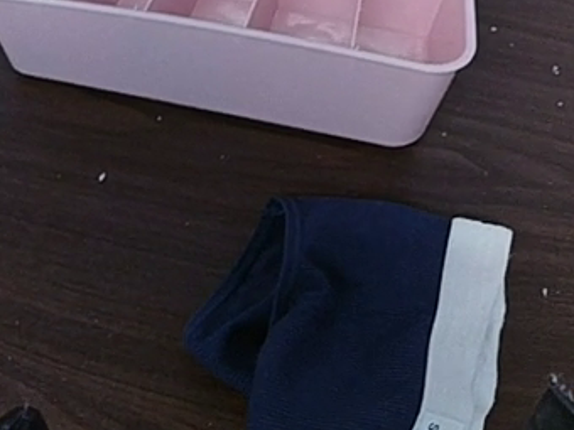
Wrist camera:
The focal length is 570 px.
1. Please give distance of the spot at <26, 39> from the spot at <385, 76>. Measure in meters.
0.218 meters
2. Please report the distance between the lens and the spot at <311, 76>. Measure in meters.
0.298 meters
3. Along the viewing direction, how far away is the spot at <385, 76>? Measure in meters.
0.286 meters
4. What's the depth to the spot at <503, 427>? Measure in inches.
10.6 inches
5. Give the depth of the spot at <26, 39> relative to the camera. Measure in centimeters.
31.6 centimeters
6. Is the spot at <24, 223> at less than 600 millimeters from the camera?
yes
